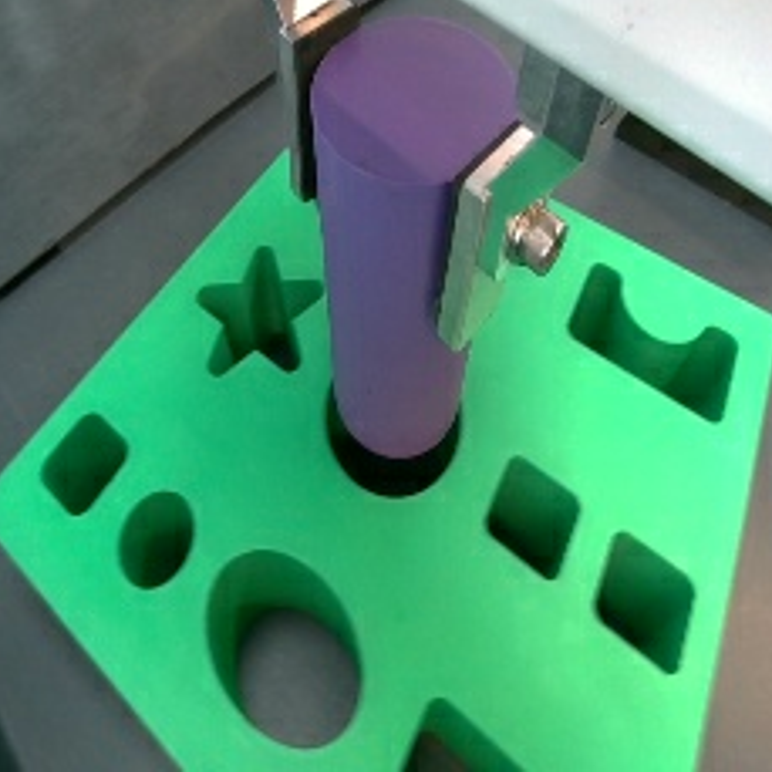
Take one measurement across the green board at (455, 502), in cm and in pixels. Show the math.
True size ~ 25.3 cm
Endpoints: (42, 429), (735, 553)
Size in pixels = sqrt((735 - 42)**2 + (553 - 429)**2) = 704 px
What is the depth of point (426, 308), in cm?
14.3
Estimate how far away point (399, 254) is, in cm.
13.0
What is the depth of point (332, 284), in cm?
15.5
